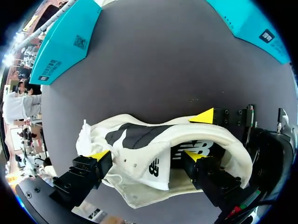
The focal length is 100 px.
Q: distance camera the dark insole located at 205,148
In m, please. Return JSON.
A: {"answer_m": 0.116}
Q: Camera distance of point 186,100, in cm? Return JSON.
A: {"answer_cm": 15.7}
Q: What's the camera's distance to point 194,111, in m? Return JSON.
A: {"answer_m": 0.155}
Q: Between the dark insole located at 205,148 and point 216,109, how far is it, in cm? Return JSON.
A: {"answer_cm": 5.6}
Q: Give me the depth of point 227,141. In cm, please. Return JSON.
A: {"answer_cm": 7.3}
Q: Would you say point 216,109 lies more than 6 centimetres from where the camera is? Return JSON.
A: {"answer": true}
